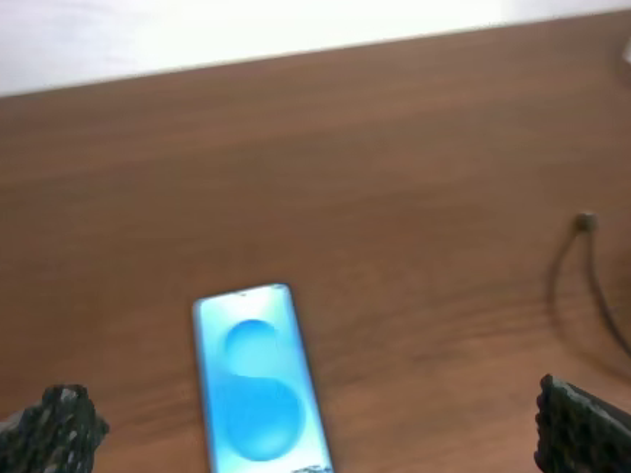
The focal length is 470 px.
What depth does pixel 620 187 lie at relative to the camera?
1.499 ft

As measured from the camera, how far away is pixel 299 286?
38.8cm

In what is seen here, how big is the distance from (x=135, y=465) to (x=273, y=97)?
15.48 inches

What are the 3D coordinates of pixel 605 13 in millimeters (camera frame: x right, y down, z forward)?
(412, -316, 661)

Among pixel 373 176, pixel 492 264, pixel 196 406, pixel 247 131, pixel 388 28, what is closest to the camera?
pixel 196 406

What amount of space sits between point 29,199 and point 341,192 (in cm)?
29.5

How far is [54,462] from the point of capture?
82 mm

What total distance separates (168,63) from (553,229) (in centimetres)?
45.9

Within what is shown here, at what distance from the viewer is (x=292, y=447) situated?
0.303 metres

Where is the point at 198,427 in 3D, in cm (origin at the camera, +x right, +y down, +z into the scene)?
(-8.0, 13.0, 32.0)

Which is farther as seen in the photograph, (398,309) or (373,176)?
(373,176)

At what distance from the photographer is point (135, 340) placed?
0.359 metres

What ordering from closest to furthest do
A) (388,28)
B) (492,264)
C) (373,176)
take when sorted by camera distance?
(492,264) < (373,176) < (388,28)

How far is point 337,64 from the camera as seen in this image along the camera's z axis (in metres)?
0.581

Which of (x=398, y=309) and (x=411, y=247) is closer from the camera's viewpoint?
(x=398, y=309)

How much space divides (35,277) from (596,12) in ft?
2.530

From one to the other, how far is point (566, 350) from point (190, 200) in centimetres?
34.3

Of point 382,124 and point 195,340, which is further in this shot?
point 382,124

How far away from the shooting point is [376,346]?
355mm

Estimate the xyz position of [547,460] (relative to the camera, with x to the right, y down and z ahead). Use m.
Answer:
(0.048, 0.046, 0.095)

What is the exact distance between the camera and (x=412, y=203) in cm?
44.3

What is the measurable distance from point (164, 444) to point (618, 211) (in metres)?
0.439

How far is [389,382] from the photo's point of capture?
0.339 meters
